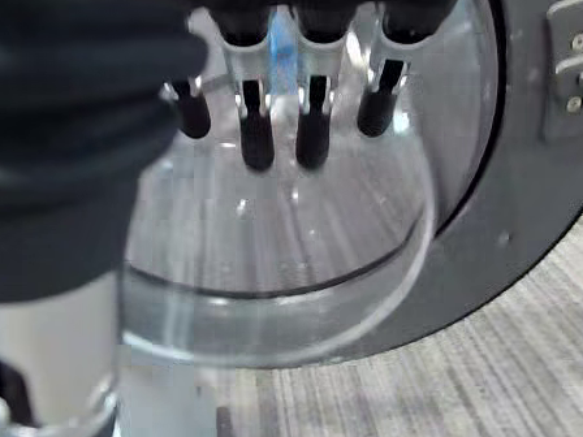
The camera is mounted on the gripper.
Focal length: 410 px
Range to the surface at column 526, row 44?
a. 0.206 m
b. 0.052 m
c. 0.026 m
d. 0.103 m
Answer: a. 0.206 m
Range to the surface at column 482, row 178?
a. 0.151 m
b. 0.246 m
c. 0.093 m
d. 0.399 m
Answer: b. 0.246 m
Range to the surface at column 9, row 420?
a. 0.058 m
b. 0.083 m
Answer: b. 0.083 m
